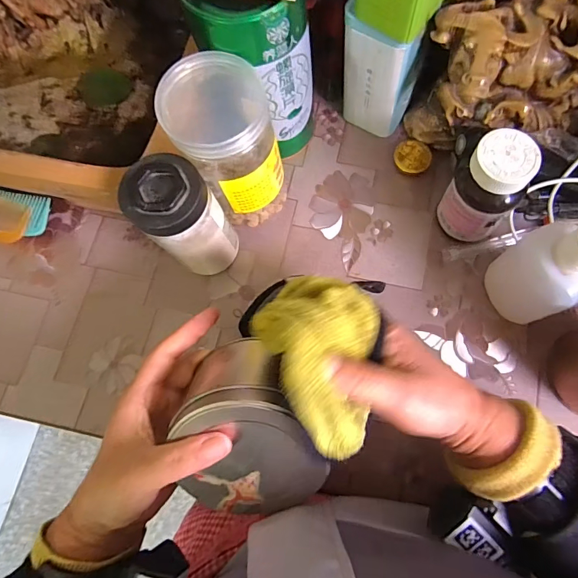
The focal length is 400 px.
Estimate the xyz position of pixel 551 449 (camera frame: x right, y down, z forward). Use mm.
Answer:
(164, 100, 234)

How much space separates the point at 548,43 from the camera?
342 mm

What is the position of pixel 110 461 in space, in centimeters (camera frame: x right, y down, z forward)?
(-11.4, 11.2, 27.2)

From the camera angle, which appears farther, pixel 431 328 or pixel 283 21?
pixel 431 328

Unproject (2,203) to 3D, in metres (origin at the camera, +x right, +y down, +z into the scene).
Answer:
(-0.295, -0.090, 0.443)

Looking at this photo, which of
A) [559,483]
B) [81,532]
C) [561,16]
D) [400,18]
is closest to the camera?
[559,483]

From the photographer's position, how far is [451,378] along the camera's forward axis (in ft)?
0.796

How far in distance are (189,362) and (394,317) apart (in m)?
0.203

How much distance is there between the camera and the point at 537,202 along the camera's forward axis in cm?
38.2

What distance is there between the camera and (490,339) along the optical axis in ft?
1.255

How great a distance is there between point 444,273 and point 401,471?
7.79 inches

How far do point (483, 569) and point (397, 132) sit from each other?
413 millimetres

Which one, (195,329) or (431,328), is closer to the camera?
(195,329)

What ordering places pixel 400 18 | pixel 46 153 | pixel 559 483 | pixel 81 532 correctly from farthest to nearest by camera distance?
pixel 46 153 → pixel 400 18 → pixel 81 532 → pixel 559 483

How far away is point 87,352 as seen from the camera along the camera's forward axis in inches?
16.72

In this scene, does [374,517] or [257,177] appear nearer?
[374,517]

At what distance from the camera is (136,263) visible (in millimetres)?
443

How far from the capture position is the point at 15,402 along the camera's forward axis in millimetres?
423

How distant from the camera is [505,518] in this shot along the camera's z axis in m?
0.253

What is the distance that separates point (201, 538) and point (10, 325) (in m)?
0.288

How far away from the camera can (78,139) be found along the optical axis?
0.434 meters

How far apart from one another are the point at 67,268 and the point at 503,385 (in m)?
0.468

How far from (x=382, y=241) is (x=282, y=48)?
20.4 centimetres
